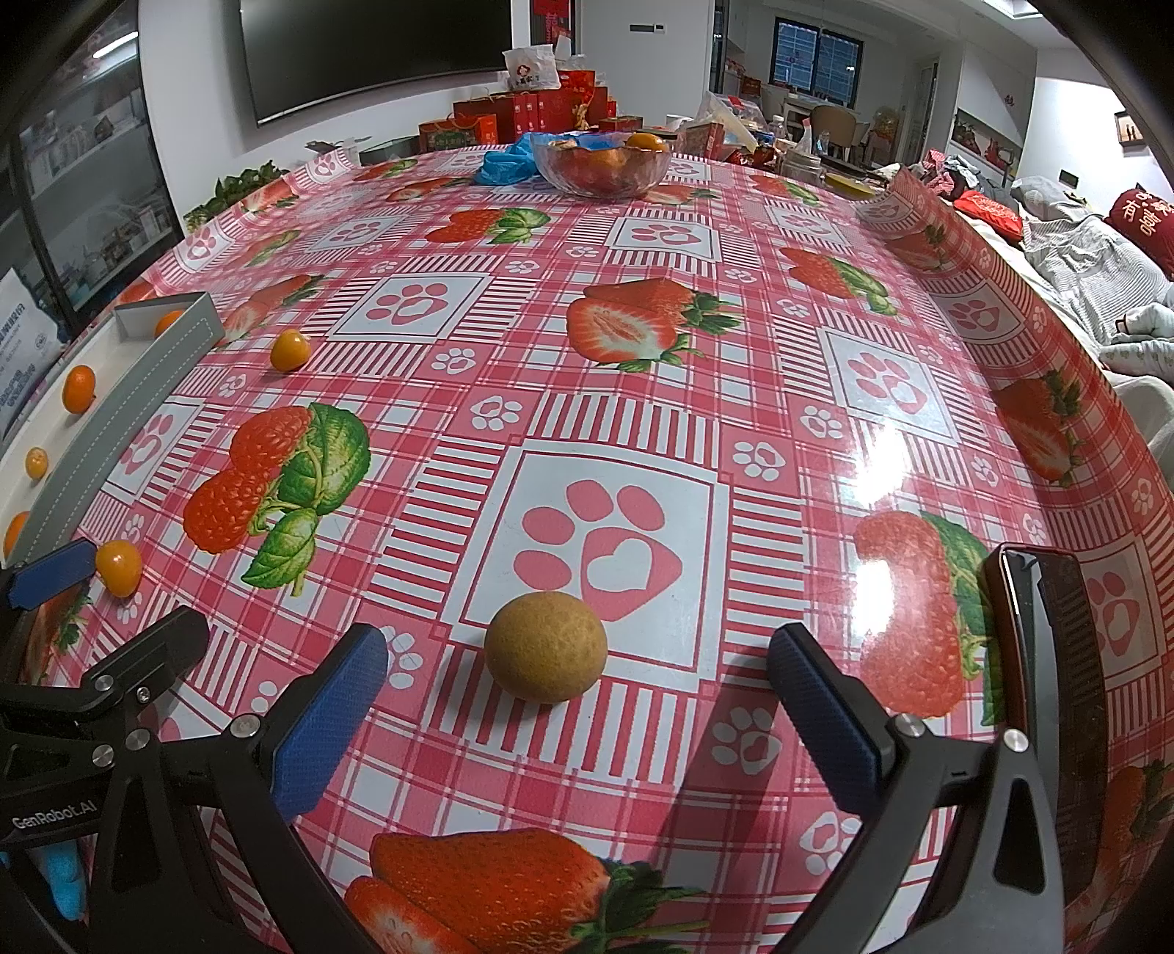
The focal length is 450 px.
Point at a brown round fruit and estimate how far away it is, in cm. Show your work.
Location: (544, 641)
Opposite edges: (484, 647), (607, 647)
Span in pixels = 607 − 484 = 123 px
Physical span ≈ 2.7 cm
Distance from the camera = focal length × physical span ÷ span in pixels = 450 × 2.7 ÷ 123 = 9.9 cm
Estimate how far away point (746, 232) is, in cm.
28.6
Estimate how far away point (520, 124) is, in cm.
158.8
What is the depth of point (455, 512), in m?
0.139
